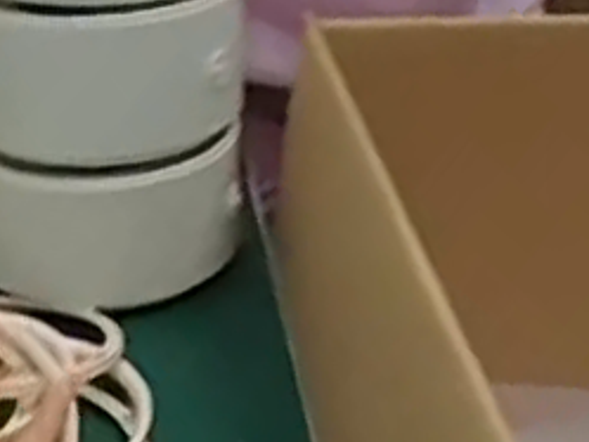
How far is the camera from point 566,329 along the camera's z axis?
144.4 centimetres

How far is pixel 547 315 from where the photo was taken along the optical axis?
1.446 meters

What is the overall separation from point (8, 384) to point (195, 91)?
0.529 ft

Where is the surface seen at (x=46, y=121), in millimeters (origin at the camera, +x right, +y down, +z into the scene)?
(-116, -46, 660)

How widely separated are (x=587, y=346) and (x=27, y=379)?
0.978 metres

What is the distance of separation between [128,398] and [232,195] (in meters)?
0.142

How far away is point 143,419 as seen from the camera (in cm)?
59.8

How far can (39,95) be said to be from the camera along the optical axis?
2.145 feet

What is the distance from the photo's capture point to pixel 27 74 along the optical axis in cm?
65.0

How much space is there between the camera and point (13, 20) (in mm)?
640

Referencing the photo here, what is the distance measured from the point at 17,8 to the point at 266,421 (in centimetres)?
21.6

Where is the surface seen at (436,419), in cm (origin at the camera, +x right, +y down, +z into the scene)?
(4.3, 6.1, 44.1)

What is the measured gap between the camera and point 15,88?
0.657 m

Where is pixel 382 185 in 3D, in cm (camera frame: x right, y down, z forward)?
(3.2, -1.3, 52.4)

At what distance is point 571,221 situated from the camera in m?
1.304

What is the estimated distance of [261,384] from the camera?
2.123ft
